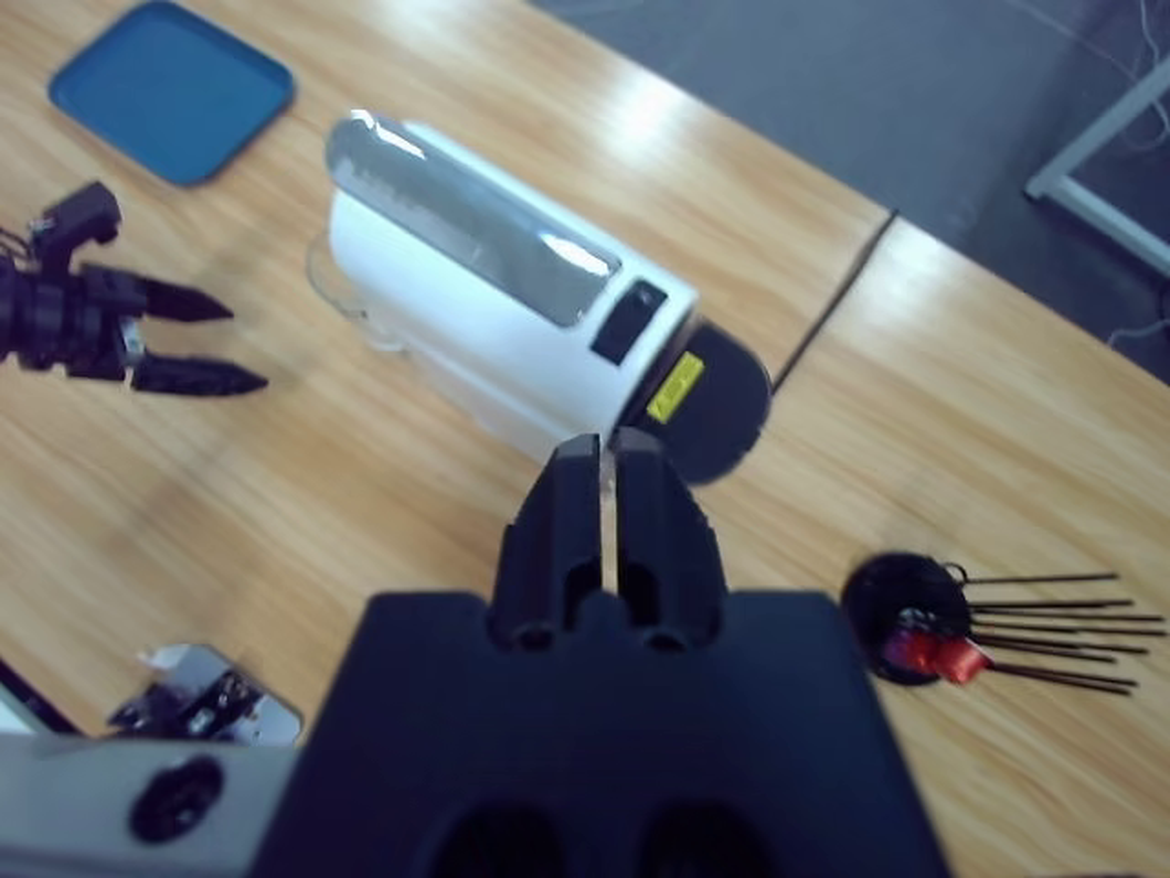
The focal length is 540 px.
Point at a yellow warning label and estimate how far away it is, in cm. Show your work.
Pixel: (688, 366)
Opposite edges: (654, 419), (696, 357)
Apparent size = √((696 - 654)² + (419 - 357)²) = 75 px
Physical size ≈ 4.6 cm
Depth = focal length × physical size / apparent size = 540 × 4.6 / 75 = 33.1 cm
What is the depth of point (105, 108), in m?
0.526
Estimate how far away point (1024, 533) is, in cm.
48.8
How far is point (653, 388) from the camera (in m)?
0.320
